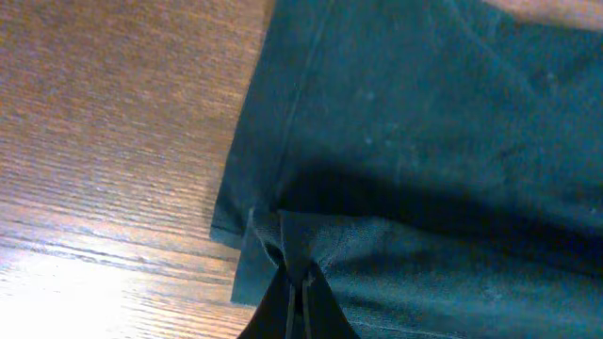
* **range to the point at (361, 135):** 0.141 meters
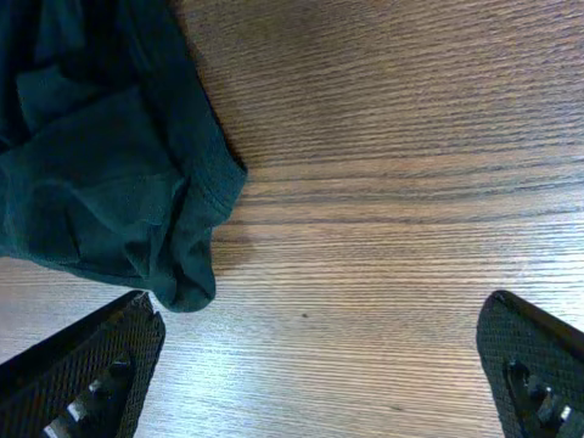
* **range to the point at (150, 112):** 0.178 meters
